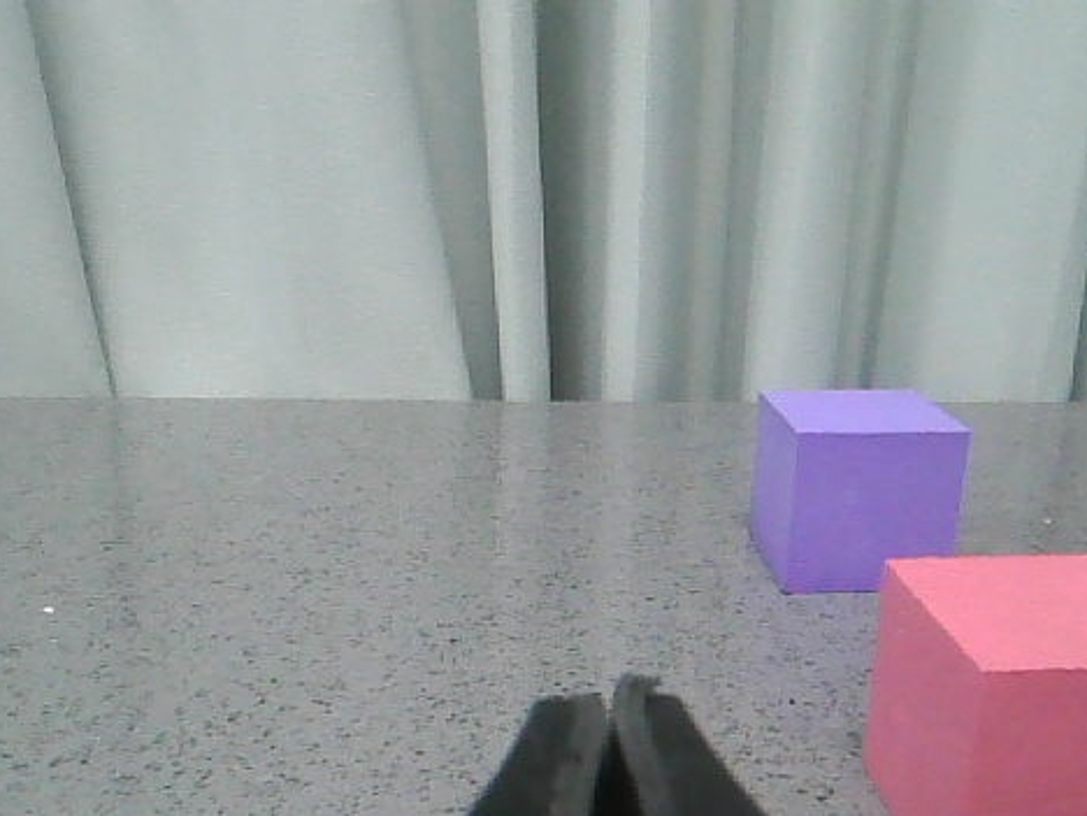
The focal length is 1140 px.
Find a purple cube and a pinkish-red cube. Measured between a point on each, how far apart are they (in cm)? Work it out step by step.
Purple cube: at (858, 489), depth ≈ 39.3 cm
Pinkish-red cube: at (1053, 742), depth ≈ 23.6 cm
Offset in the image plane ≈ 5.5 cm
Depth offset = 39.3 - 23.6 = 15.7 cm
Total distance = sqrt(offset in the image plane^2 + depth offset^2) = sqrt(5.5^2 + 15.7^2) = 16.6 cm
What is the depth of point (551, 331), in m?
0.67
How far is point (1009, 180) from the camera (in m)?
0.63
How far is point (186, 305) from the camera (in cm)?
63.1
